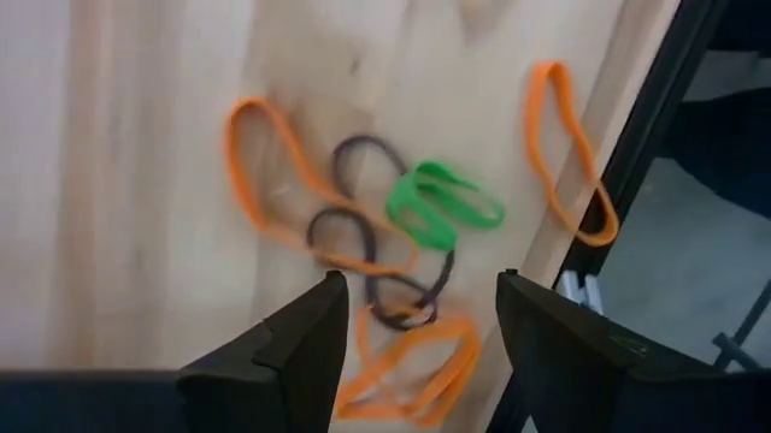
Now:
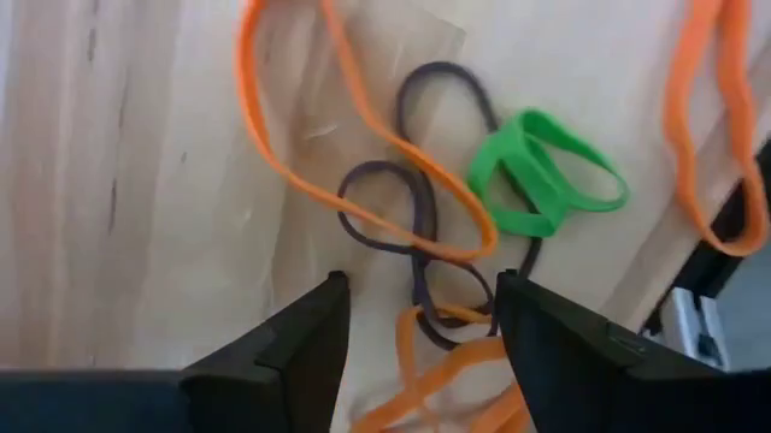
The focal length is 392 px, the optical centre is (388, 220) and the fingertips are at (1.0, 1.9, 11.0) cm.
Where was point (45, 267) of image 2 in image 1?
[89, 302]
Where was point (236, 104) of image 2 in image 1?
[220, 178]
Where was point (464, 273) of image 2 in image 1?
[398, 282]
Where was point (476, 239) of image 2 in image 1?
[405, 257]
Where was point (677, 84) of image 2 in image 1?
[530, 133]
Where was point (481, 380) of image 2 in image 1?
[424, 358]
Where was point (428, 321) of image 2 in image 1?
[380, 317]
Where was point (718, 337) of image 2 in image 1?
[597, 304]
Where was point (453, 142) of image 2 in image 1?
[376, 191]
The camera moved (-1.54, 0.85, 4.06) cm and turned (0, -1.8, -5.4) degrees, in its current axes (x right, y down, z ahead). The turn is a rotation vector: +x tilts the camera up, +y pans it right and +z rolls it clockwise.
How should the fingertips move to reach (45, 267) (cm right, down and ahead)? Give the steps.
In image 1: (89, 302)
Lens distortion: small
Without the rotation = (89, 302) rotated by (0, 1.8, 5.4) degrees = (102, 273)
Disparity in x = 102 - 45 = 57 px
Pixels from centre = 102 - 388 = -286 px
Depth = (focal length × move right - pixels from centre × move ahead) / disparity = (392 × (-1.54) - (-286) × 4.06) / 57 = (-603.68 - (-1161.16)) / 57 = 557.48 / 57 = 9.8 cm
Right of the camera ≈ -8.7 cm
Down from the camera ≈ 1.2 cm
Offset = (right, down, depth) - fingertips = (-8.7, 1.2, 9.8) - (1.0, 1.9, 11.0) = (-9.7, -0.7, -1.2) cm
Between the fingers? no
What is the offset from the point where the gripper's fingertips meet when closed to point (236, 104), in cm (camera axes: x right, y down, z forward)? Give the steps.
In image 1: (220, 178)
Lens distortion: small
Without the rotation = (220, 178) rotated by (0, 1.8, 5.4) degrees = (239, 164)
Disparity in y = 164 - 104 = 60 px
Pixels from centre = 164 - 220 = -56 px
Depth = (focal length × move down - pixels from centre × move ahead) / disparity = (392 × 0.85 - (-56) × 4.06) / 60 = (333.2 - (-227.36)) / 60 = 560.56 / 60 = 9.3 cm
Right of the camera = (x - centre x) × depth / focal length = (236 - 388) × 9.3 / 392 = -3.6 cm
Down from the camera = (y - centre y) × depth / focal length = (104 - 220) × 9.3 / 392 = -2.8 cm
Offset = (right, down, depth) - fingertips = (-3.6, -2.8, 9.3) - (1.0, 1.9, 11.0) = (-4.6, -4.7, -1.7) cm
Between the fingers? no
